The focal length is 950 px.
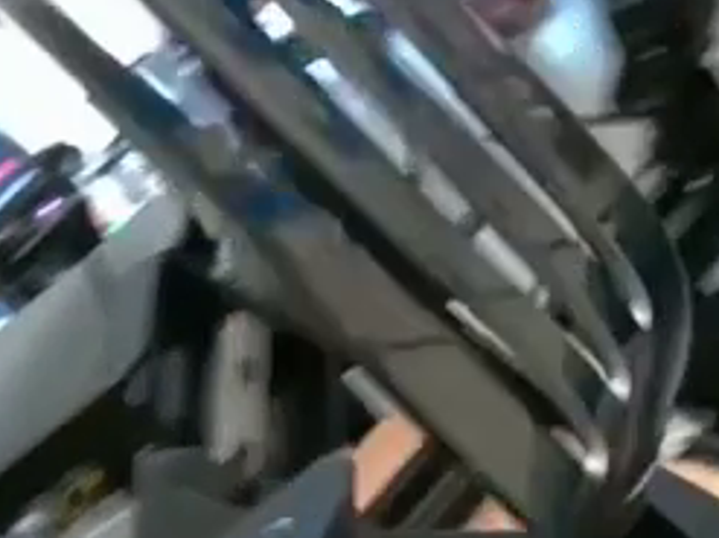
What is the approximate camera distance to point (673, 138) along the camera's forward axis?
65.2 cm

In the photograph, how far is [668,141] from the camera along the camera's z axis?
65.7 centimetres

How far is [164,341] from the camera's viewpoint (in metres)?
0.200

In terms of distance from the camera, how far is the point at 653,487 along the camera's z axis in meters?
0.093

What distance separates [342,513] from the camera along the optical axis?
9.0 centimetres

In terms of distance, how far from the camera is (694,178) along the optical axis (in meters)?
0.656

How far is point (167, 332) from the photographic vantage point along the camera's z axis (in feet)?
0.659

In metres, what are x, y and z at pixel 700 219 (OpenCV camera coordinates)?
(0.226, -0.032, 0.621)

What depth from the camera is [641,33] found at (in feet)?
2.052

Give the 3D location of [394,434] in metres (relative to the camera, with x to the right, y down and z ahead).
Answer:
(0.026, 0.121, 0.677)

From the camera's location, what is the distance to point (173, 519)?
155 mm
